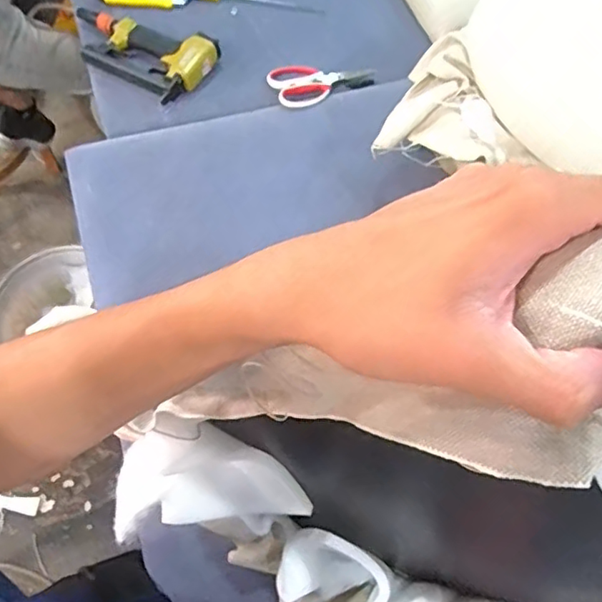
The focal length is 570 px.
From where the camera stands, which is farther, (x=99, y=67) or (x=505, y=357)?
(x=99, y=67)

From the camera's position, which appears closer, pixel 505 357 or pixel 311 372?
pixel 505 357

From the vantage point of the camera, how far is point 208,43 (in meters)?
0.921

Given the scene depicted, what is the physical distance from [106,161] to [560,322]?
804 mm

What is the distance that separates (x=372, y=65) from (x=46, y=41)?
68.2 cm

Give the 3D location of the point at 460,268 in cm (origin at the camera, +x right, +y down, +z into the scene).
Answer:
(5.1, -1.0, 18.2)

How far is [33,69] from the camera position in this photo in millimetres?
1195

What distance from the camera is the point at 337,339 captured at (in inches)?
7.77

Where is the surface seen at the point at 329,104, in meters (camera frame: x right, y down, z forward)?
(0.046, -0.320, 0.926)

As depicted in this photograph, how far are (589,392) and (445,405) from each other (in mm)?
63

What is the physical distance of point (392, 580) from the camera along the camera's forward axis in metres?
0.583

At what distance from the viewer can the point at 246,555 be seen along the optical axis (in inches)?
23.55

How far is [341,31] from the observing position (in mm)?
1023

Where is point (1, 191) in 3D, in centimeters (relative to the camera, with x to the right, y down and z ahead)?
(-89.5, -32.6, 170.5)

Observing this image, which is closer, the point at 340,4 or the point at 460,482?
the point at 460,482

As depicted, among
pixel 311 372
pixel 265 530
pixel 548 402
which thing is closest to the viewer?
pixel 548 402

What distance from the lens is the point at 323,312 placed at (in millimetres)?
199

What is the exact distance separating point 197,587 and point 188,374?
0.463m

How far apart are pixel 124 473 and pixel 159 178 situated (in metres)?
0.532

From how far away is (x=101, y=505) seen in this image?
1.363 m

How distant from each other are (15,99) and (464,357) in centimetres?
152.3

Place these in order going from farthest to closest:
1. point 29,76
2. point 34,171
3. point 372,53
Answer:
point 34,171 → point 29,76 → point 372,53

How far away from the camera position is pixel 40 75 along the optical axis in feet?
3.974
